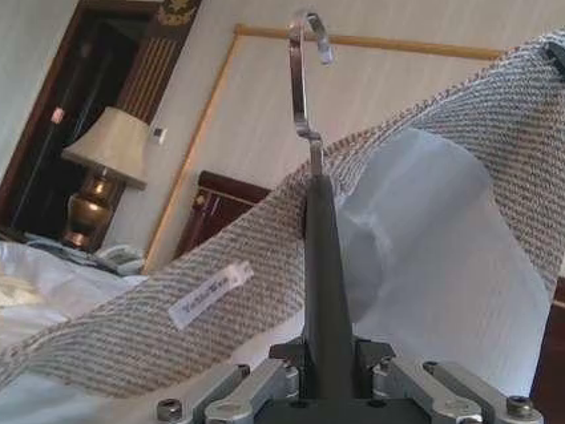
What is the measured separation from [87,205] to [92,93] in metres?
1.466

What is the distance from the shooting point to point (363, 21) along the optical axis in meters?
2.456

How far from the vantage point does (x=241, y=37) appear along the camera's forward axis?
9.237 feet

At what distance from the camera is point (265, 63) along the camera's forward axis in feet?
8.808

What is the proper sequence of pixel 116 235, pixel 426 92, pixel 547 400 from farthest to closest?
pixel 116 235, pixel 426 92, pixel 547 400

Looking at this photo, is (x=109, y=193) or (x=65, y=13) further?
(x=65, y=13)

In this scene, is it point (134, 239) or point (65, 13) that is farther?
point (65, 13)

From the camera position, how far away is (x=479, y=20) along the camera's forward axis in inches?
85.24

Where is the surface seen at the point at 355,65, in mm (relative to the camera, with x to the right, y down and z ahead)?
(336, -666, 2408)

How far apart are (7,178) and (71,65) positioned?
34.77 inches

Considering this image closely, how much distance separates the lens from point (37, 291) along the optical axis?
140.0 cm

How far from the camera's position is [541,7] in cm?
204.9

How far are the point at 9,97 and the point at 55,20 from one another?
61.4 centimetres

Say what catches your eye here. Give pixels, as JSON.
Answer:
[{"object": "woven cloth", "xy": [455, 136]}, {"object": "metal hook", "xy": [298, 76]}]

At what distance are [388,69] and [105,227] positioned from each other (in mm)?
1692

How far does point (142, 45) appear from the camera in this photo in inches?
125.64

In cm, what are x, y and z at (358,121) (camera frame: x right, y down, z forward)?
(33.7, -39.8, 232.5)

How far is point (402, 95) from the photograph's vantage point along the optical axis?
2.250 meters
